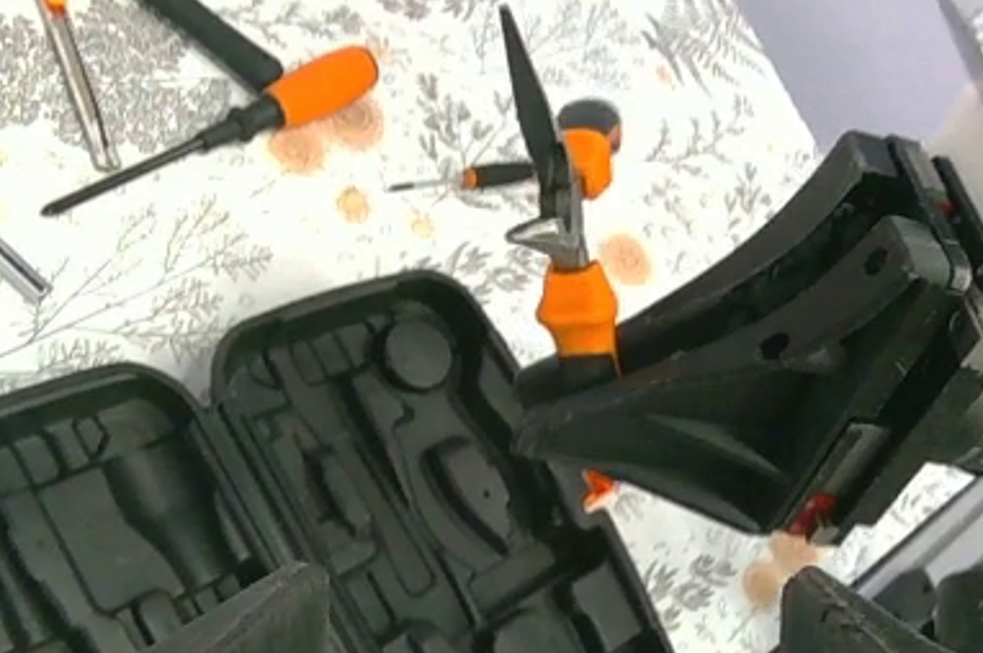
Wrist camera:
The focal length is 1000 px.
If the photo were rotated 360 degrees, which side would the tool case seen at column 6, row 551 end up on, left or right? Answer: Left
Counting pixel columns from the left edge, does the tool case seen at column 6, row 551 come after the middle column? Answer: No
